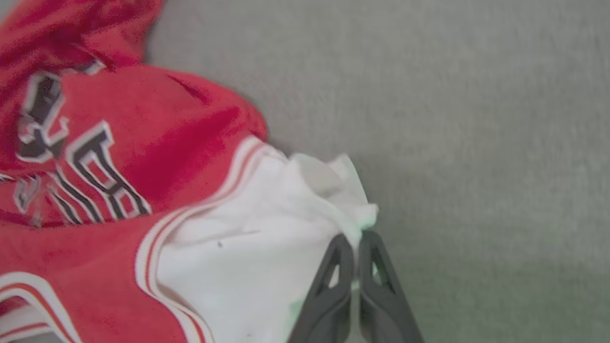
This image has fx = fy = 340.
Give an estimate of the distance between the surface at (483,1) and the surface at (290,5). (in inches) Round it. 5 inches
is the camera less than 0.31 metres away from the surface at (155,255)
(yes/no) Yes.
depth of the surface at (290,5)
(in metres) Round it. It's 0.22 metres away.
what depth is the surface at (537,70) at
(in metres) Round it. It's about 0.15 metres away.
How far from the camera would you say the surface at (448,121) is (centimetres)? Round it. That's 16 centimetres.
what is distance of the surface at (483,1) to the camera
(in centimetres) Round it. The surface at (483,1) sits about 17 centimetres away.
